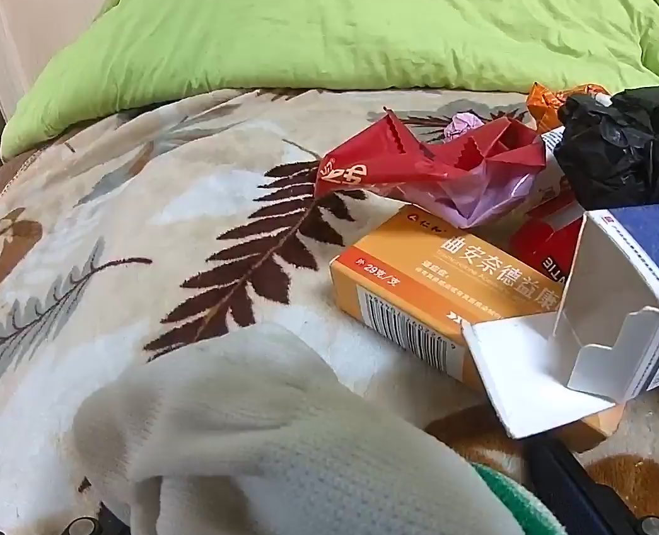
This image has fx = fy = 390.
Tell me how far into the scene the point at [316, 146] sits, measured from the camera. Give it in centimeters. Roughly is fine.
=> ~24 cm
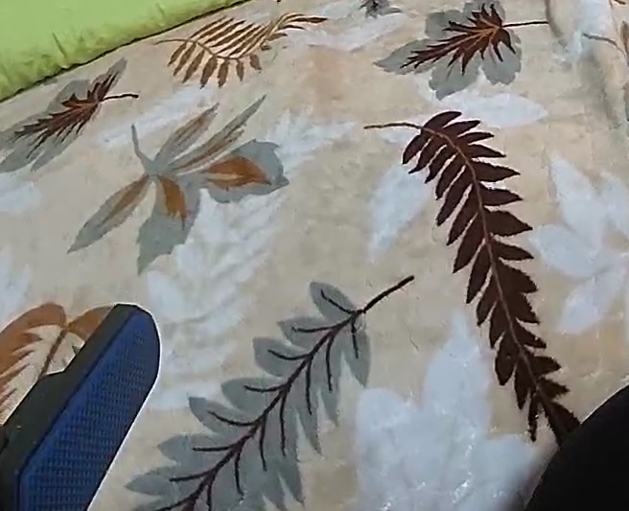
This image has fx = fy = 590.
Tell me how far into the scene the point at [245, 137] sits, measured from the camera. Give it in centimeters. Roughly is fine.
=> ~41 cm
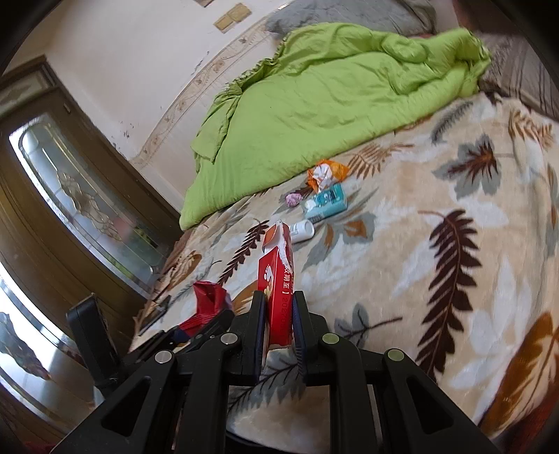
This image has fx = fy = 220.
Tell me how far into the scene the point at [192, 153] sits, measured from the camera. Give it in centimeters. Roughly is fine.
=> ~108 cm
